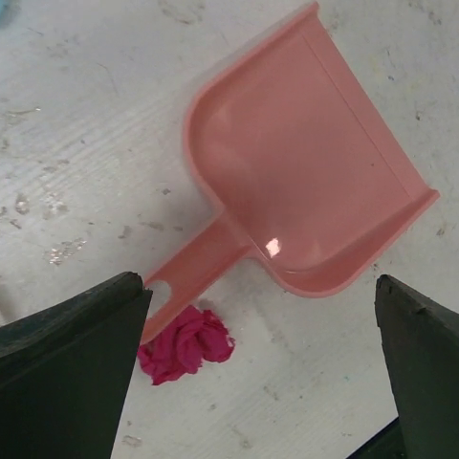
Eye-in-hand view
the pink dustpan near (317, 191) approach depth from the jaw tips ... 107 mm
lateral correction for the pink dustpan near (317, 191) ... right
